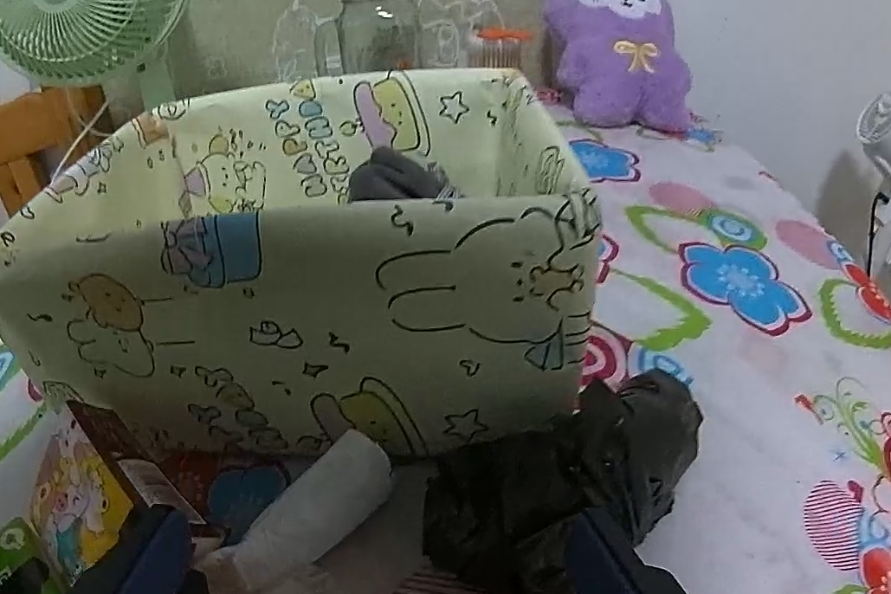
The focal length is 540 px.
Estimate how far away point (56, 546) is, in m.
0.142
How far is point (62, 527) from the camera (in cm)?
14.3
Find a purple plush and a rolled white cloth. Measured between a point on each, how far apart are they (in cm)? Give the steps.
Purple plush: pixel (624, 35), depth ≈ 38.3 cm
Rolled white cloth: pixel (315, 508), depth ≈ 15.1 cm
Gap across the image ≈ 42.7 cm
Depth gap = 38.3 - 15.1 = 23.2 cm
Distance = √(gap across the image² + depth gap²) = √(42.7² + 23.2²) = 48.6 cm
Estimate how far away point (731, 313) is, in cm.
22.4
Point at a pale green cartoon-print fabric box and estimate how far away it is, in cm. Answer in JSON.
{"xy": [293, 330], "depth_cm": 14.4}
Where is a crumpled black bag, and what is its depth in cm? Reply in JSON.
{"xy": [554, 494], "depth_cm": 13.1}
